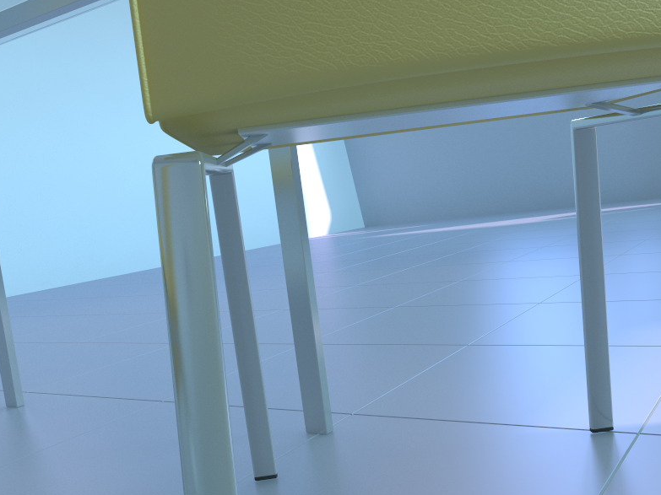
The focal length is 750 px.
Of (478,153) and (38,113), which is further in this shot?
(478,153)

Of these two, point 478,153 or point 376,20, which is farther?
point 478,153

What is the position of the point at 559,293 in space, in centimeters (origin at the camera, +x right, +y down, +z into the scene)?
(52, 10, 171)

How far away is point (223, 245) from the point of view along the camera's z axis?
74 cm

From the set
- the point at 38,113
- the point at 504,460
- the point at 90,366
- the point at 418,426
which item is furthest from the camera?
the point at 38,113

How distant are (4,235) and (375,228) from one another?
2.88 m

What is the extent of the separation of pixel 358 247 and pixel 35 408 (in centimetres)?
281

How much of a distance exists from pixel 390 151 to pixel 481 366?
4.87 metres

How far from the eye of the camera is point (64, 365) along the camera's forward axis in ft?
5.20

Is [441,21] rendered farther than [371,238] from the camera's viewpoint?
No

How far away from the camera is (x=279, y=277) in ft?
9.53

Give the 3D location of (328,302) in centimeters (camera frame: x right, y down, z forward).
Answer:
(0, 15, 204)

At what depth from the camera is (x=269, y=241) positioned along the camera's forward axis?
5178 mm

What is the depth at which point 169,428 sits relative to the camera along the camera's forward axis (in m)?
1.01

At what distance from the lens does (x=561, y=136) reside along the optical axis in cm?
517

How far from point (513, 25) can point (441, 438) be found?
1.94ft

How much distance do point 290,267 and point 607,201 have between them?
15.1ft

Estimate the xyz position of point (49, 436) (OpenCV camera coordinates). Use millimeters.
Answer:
(-397, 267, 1046)

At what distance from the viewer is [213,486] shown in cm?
34

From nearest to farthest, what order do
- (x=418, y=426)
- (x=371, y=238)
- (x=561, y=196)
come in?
(x=418, y=426)
(x=371, y=238)
(x=561, y=196)

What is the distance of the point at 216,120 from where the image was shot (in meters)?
0.39

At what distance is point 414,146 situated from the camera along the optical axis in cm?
579

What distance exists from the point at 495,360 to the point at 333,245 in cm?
319
